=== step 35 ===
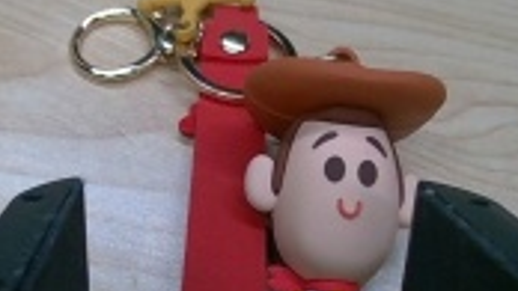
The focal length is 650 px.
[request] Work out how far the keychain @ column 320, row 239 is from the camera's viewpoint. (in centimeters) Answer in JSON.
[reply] {"value_cm": 12.2}
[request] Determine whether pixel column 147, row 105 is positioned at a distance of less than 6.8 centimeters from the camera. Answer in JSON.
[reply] {"value": false}
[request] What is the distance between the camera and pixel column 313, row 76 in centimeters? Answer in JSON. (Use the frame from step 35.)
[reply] {"value_cm": 12.5}
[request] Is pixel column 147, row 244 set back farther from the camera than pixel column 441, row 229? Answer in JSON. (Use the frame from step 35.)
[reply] {"value": true}
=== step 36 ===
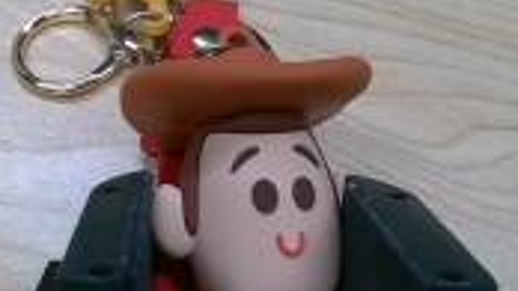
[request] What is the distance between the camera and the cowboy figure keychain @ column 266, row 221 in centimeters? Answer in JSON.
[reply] {"value_cm": 8.4}
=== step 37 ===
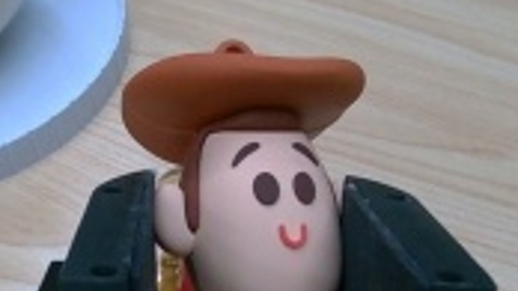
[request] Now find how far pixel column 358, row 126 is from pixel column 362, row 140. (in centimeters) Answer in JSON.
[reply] {"value_cm": 0.7}
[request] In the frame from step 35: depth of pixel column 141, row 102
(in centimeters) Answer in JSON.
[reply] {"value_cm": 15.9}
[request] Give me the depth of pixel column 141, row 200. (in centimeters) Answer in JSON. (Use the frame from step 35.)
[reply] {"value_cm": 14.4}
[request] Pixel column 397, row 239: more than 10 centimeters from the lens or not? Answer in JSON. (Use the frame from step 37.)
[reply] {"value": false}
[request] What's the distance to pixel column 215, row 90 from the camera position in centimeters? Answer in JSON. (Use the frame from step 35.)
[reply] {"value_cm": 15.3}
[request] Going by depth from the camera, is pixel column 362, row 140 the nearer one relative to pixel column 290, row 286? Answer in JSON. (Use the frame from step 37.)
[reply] {"value": false}
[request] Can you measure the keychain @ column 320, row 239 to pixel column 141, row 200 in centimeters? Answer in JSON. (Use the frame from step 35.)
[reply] {"value_cm": 4.4}
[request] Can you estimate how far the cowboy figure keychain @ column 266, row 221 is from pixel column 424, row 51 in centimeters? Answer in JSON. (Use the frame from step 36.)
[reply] {"value_cm": 8.4}
